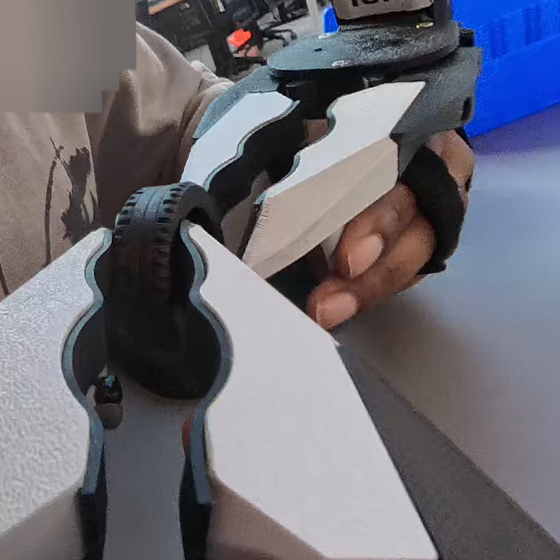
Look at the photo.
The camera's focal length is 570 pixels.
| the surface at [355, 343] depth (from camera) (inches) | 11 |
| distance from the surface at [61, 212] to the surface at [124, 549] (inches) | 7 |
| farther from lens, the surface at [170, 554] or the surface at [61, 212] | surface at [61, 212] |
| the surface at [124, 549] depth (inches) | 8 |
